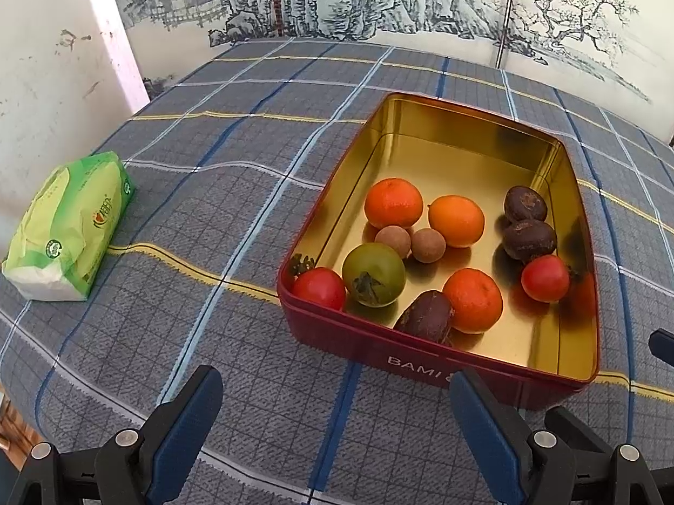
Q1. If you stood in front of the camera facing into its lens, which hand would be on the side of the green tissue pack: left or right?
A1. Right.

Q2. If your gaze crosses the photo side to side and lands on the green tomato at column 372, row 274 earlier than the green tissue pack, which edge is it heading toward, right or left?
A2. Left.

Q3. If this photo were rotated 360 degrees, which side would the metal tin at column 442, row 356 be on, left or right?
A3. Right.

